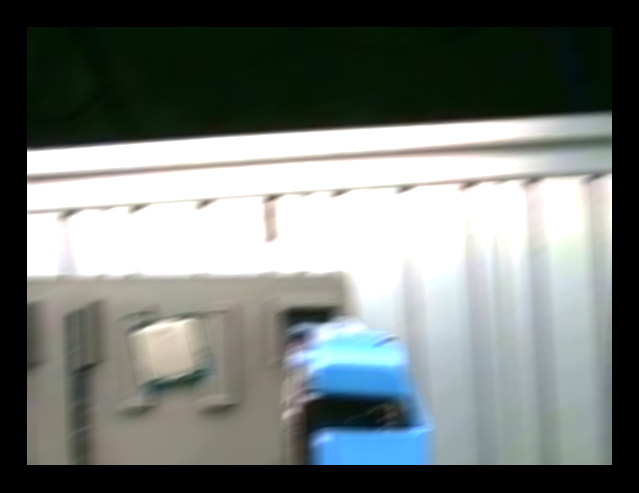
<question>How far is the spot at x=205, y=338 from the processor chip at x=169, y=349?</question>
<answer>approx. 21 mm</answer>
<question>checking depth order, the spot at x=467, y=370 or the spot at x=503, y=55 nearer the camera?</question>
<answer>the spot at x=467, y=370</answer>
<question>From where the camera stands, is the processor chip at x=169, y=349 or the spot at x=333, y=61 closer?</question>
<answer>the processor chip at x=169, y=349</answer>
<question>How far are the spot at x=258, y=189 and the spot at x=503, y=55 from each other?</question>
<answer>approx. 993 mm</answer>
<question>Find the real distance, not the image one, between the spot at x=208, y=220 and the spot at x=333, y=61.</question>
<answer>approx. 902 mm</answer>
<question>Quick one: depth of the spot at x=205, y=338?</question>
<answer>approx. 382 mm</answer>
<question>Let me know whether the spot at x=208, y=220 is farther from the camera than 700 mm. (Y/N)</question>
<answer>N</answer>
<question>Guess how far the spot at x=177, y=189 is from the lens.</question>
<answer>approx. 402 mm</answer>
